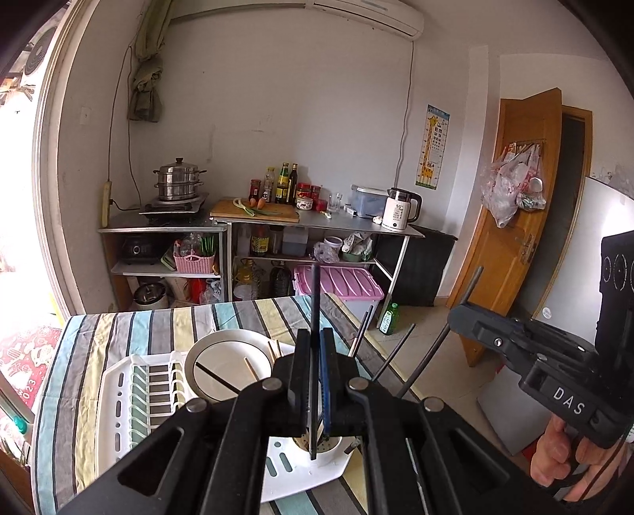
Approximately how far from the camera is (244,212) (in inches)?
45.25

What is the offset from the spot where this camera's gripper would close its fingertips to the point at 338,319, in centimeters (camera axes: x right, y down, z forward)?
(6.3, 8.0, 45.5)

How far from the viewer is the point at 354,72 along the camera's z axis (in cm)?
121.6

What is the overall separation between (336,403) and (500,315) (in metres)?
0.12

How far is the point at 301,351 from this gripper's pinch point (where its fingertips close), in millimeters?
34

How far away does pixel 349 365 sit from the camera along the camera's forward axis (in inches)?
3.56

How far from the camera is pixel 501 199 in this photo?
1.07m

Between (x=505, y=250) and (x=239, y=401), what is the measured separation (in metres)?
1.79

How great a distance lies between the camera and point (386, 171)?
5.247ft

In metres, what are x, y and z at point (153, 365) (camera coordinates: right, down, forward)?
(-0.292, 0.171, 0.354)

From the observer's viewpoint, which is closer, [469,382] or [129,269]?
[129,269]

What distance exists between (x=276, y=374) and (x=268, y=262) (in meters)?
1.58

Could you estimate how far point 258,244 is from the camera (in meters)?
1.50

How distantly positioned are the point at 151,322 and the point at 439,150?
2.10 meters

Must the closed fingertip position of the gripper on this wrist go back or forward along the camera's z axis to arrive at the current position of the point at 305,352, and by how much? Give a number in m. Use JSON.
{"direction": "back", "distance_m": 0.033}

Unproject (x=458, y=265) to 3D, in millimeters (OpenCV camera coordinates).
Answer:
(1287, -60, 1892)

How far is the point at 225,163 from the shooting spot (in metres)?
1.35

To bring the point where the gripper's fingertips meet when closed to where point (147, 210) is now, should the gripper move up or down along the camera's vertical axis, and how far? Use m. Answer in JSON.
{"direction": "up", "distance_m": 0.333}

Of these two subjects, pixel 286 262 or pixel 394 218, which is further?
pixel 286 262

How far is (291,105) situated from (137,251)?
126.6cm

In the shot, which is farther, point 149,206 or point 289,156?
point 289,156

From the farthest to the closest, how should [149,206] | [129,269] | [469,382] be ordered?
[469,382]
[129,269]
[149,206]

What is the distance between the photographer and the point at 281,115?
1.29 meters

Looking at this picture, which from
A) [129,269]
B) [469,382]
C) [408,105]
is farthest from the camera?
[408,105]

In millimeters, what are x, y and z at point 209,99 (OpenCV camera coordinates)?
(-643, -1068, 1126)

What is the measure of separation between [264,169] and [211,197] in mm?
380

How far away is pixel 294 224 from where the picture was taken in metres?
1.16
